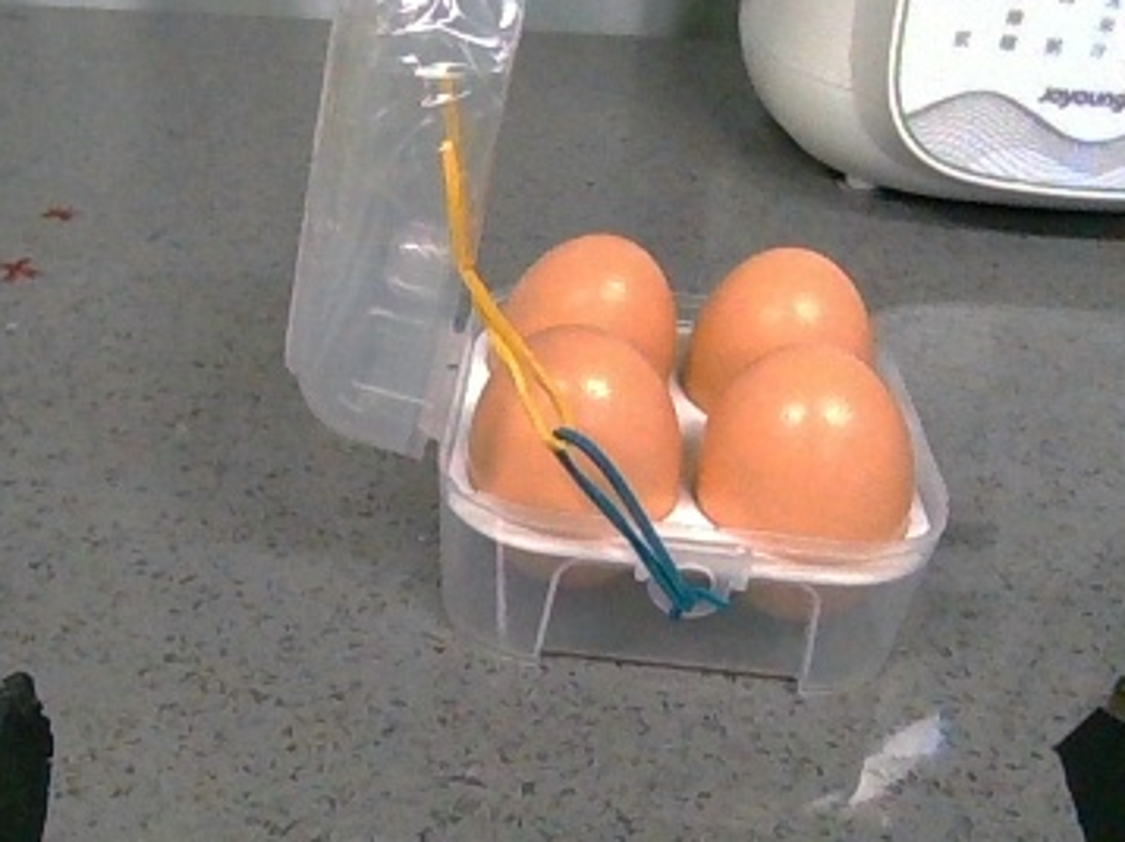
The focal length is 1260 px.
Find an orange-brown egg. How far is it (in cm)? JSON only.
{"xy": [787, 296], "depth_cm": 26.9}
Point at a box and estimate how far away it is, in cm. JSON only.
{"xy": [391, 369], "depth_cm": 23.8}
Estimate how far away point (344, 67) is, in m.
0.219
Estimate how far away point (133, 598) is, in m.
0.262
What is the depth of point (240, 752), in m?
0.228
